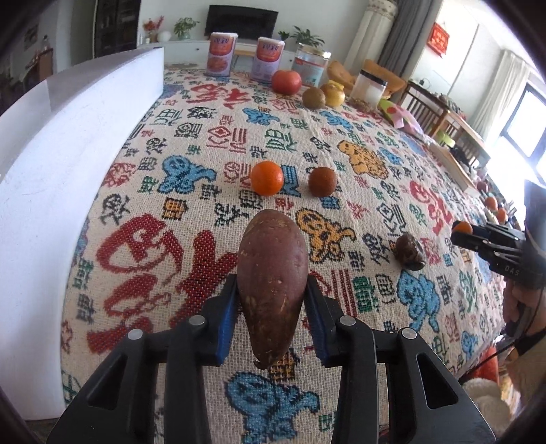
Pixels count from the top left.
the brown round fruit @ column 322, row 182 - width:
30 millimetres.
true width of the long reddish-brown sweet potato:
33 millimetres.
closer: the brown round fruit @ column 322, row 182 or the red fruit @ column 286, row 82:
The brown round fruit.
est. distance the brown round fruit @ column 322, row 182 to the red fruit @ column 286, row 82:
315 millimetres.
